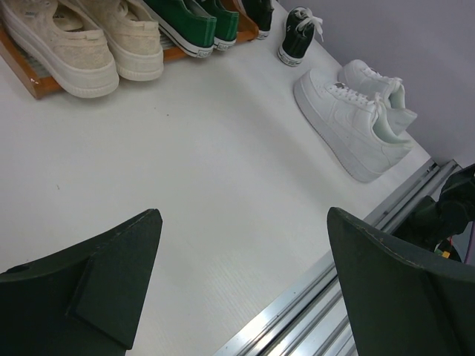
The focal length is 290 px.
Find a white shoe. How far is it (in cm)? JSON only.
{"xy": [52, 29], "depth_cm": 36.4}
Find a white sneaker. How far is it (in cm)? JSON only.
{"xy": [349, 120], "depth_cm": 54.7}
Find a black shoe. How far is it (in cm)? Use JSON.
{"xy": [300, 24], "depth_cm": 68.7}
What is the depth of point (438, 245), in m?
0.54
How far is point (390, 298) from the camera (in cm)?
8.5
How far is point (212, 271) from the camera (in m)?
0.38
